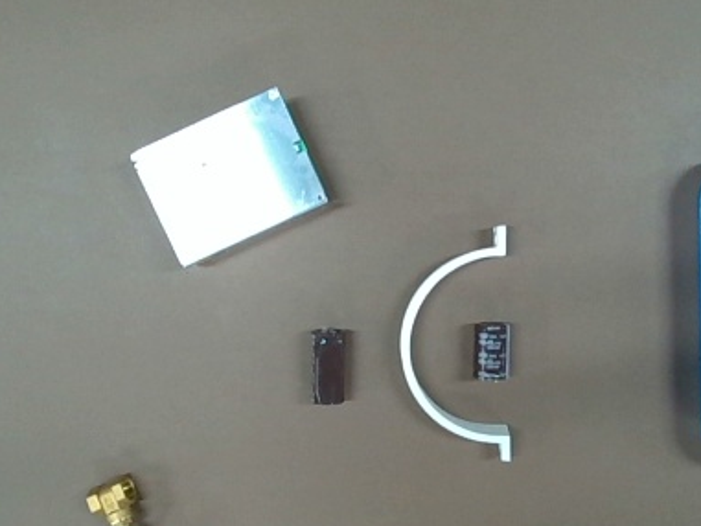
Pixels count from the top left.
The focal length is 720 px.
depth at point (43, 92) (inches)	25
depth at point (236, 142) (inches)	23
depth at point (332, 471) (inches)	25
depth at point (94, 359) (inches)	25
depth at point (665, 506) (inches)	24
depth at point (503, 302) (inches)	24
